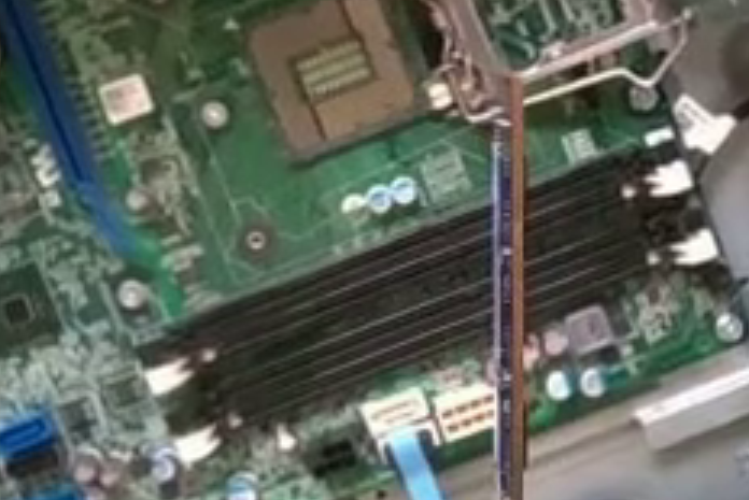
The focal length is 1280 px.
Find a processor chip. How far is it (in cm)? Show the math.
Pixel: (330, 59)
Opposite edges: (307, 3), (363, 137)
Apparent size = √((363 - 307)² + (137 - 3)²) = 145 px
Physical size ≈ 4.1 cm
Distance = focal length × physical size / apparent size = 1280 × 4.1 / 145 = 36.2 cm
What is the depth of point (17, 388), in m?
0.367
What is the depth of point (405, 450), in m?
0.351
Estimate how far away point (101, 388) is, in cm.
36.8
